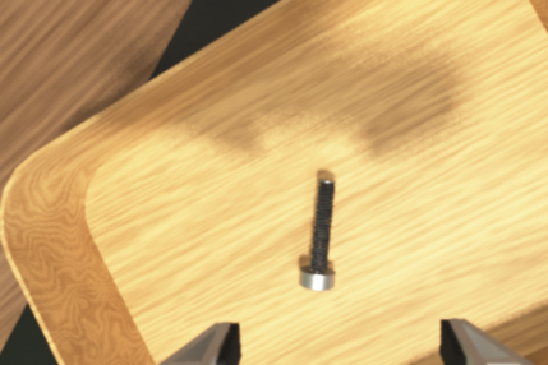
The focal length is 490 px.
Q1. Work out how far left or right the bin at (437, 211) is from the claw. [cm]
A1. It comes to 5.2 centimeters to the right.

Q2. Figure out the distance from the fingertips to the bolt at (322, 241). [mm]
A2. My estimate: 123 millimeters.

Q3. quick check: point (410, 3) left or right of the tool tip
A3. Easy: right.

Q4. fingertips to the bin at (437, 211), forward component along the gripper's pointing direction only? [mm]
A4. 128 millimeters in the pointing direction.

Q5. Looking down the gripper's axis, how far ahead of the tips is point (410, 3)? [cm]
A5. 14.6 centimeters from the fingertips.

